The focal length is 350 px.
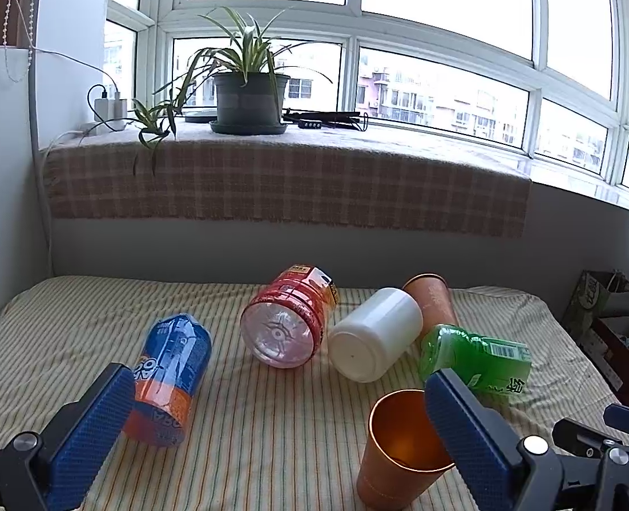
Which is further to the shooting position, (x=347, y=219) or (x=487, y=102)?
(x=487, y=102)

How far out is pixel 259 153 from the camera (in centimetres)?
52.6

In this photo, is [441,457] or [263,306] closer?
[441,457]

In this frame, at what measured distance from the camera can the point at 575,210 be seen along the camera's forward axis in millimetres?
639

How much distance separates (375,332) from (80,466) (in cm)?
28.8

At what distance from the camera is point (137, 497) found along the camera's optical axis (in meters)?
0.20

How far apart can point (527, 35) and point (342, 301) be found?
5.255 ft

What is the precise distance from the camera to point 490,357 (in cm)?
31.8

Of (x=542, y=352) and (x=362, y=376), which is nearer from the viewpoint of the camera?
(x=362, y=376)

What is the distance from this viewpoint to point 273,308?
32.6cm

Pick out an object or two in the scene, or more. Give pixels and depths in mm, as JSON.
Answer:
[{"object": "silver screw", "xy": [533, 443], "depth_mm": 64}]

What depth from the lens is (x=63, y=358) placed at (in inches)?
11.98

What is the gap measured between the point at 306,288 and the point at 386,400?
158mm

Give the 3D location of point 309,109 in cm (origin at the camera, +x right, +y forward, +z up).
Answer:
(-0.9, 124.4, 55.0)

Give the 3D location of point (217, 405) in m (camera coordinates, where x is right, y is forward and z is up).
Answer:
(-0.088, 0.298, -0.140)

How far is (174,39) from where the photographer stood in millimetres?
1025

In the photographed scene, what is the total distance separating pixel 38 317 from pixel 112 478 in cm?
27.7

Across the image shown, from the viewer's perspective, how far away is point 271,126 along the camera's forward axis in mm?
607
